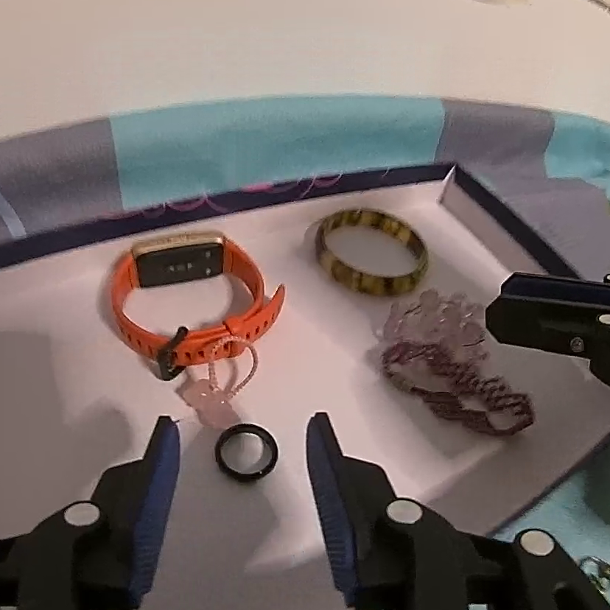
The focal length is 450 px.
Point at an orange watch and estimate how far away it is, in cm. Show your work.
Pixel: (186, 258)
Opposite edges: (118, 327), (255, 264)
Apparent span = sqrt((255 - 118)**2 + (327 - 264)**2) = 151 px
Real span ~ 6.6 cm
Depth = focal length * real span / apparent span = 450 * 6.6 / 151 = 19.7 cm
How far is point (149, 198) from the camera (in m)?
0.281
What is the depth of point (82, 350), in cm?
18.4
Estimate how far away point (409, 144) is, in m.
0.318
